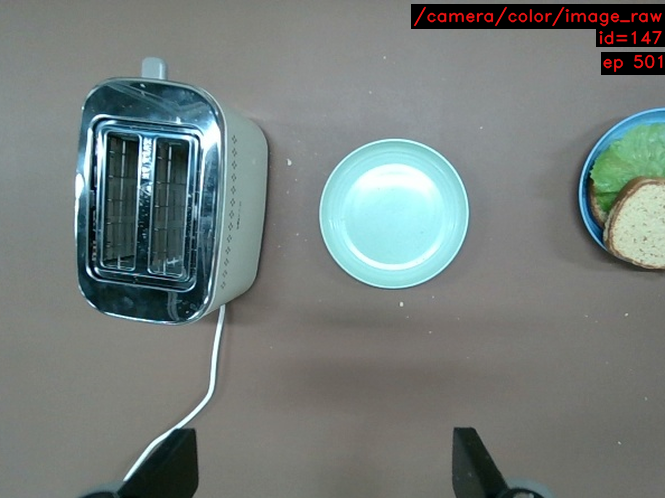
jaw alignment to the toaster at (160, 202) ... left: 19 centimetres and up: 11 centimetres
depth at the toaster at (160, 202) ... 46 centimetres
